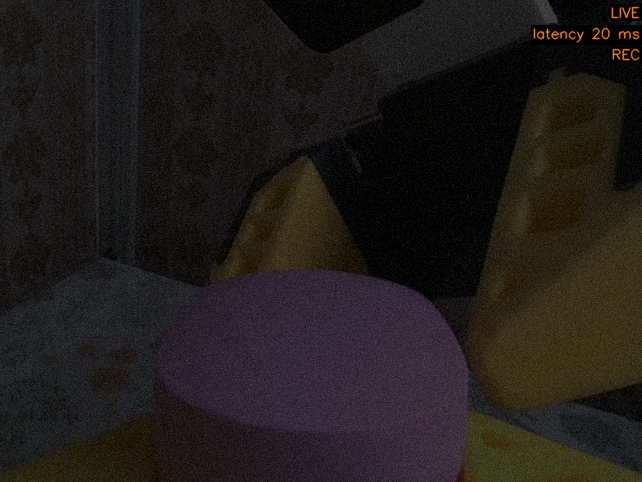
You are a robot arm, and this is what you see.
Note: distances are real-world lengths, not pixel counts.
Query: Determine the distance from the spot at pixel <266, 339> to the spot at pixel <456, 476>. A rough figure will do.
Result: 1 in.
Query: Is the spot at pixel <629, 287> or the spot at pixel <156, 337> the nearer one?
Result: The spot at pixel <629, 287>.
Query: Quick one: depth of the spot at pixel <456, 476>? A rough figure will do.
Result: 3 in.
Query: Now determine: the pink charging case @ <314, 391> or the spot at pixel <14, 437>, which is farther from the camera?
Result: The spot at pixel <14, 437>.
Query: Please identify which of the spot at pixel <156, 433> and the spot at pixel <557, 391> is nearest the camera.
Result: The spot at pixel <156, 433>.
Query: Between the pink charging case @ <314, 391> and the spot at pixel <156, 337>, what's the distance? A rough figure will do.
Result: 25 in.
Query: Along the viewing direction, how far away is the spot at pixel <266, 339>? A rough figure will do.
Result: 3 in.
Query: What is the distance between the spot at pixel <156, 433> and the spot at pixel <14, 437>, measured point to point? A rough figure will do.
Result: 20 in.
